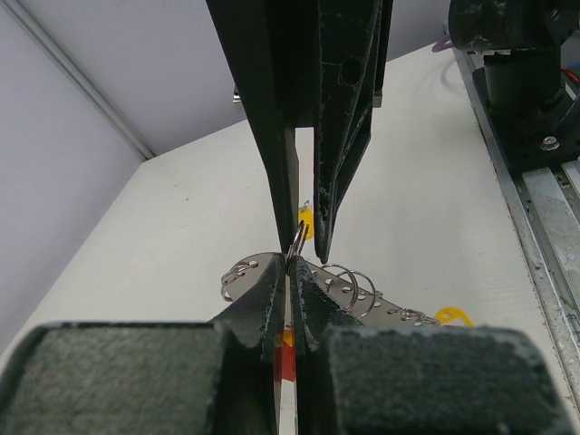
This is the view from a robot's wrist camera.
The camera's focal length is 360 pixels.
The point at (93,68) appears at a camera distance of 0.77 m.
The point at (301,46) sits 0.14 m from the camera.
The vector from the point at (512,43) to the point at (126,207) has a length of 0.68 m.
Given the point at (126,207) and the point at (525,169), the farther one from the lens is the point at (126,207).
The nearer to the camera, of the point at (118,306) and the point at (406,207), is the point at (406,207).
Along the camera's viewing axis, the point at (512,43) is 0.29 m out.
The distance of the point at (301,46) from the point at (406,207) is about 0.25 m.
